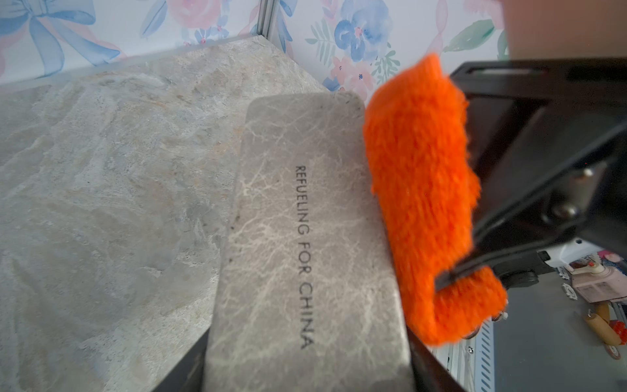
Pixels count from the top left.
I want to know how far point (292, 291) is from the camera. Answer in a sentence.
The depth of point (292, 291) is 77 millimetres.
Estimate the camera's range to point (154, 344). Answer in a sentence.
The distance between the camera and point (154, 344) comes out to 236 millimetres.
Give an estimate of the distance between point (267, 106) and point (353, 95). Answer in a sentence.
Point (267, 106) and point (353, 95) sit about 49 millimetres from each other.
Camera distance of point (341, 137)? Answer in a sentence.
Point (341, 137) appears at a camera distance of 111 millimetres.
Depth to point (316, 159), please. Answer in a sentence.
The camera sees point (316, 159) at a depth of 105 millimetres.
